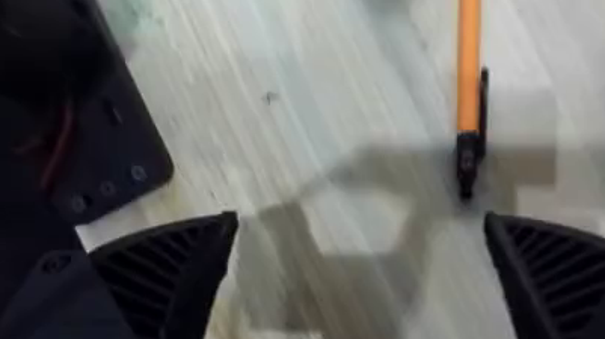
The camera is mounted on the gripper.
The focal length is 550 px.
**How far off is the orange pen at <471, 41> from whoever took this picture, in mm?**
261

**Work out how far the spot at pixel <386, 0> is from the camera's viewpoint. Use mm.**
279

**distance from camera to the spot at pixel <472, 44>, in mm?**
261

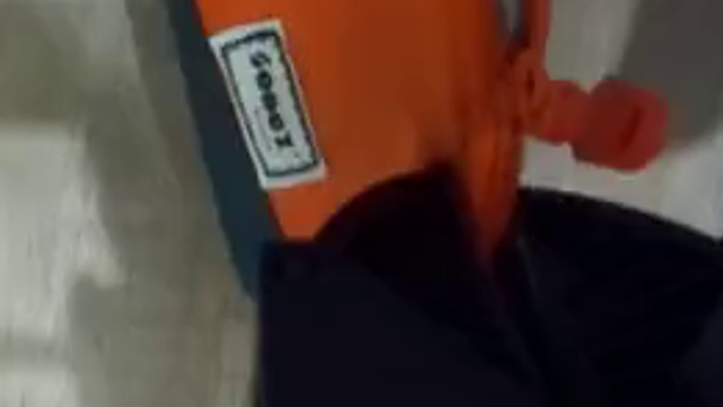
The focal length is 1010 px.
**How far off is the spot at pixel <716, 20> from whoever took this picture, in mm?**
310

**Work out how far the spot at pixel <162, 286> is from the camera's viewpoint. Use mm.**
267

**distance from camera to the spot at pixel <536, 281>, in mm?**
176

